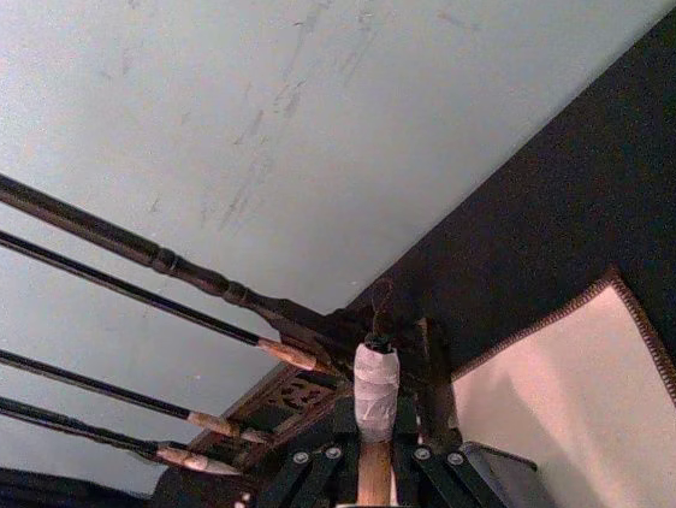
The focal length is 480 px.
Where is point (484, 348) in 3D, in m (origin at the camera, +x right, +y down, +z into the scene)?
(0.097, 0.063, 0.310)

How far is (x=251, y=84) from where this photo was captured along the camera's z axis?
347mm

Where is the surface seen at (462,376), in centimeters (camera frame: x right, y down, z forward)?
(8.4, 8.2, 31.4)

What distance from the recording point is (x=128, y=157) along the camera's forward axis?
0.397 m

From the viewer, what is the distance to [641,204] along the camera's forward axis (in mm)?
251

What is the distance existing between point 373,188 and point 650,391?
0.855 feet

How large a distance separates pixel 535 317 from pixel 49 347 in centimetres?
59.4

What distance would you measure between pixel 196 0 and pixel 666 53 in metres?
0.294

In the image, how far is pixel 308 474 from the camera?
126 mm

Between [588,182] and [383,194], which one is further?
[383,194]

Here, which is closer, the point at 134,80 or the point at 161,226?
the point at 134,80

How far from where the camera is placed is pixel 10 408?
0.361m

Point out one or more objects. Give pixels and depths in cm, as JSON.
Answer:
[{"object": "brush", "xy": [377, 388], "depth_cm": 13.9}]

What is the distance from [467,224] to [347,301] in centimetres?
18.3

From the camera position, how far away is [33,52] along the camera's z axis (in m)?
0.337

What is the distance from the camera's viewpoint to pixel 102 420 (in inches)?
29.99

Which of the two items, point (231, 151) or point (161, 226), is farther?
point (161, 226)

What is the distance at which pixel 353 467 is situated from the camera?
0.138m
